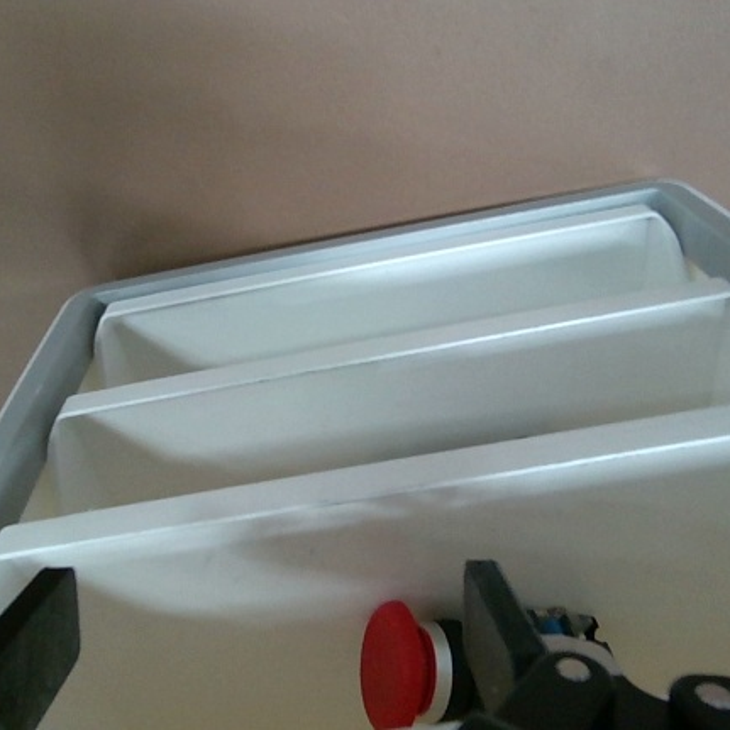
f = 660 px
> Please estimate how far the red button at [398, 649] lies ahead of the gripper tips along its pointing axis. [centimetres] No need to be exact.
3 cm
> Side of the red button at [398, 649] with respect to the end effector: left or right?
Right
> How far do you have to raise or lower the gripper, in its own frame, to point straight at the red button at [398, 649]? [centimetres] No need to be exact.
Down: 4 cm
